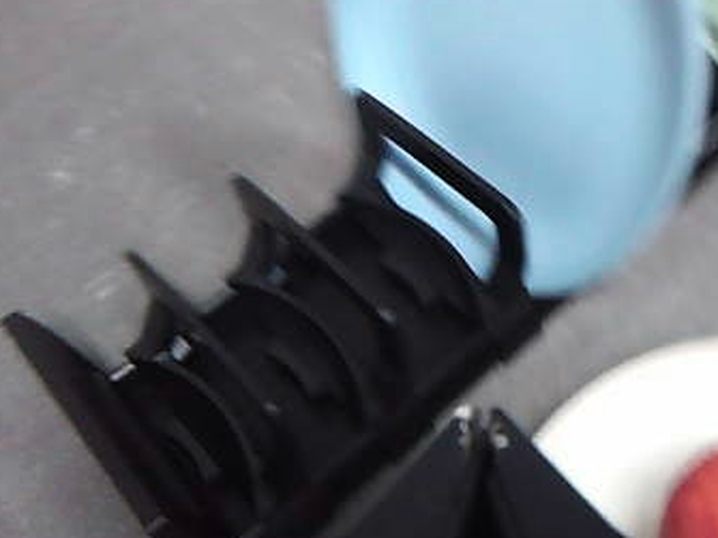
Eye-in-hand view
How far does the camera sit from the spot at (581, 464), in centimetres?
37.5 cm

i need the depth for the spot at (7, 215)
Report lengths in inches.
21.5 in

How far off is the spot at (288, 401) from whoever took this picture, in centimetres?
41.6 cm

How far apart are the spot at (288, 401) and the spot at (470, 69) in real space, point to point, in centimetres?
16.7 cm

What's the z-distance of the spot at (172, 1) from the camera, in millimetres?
626 mm

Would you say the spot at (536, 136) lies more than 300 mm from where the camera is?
yes

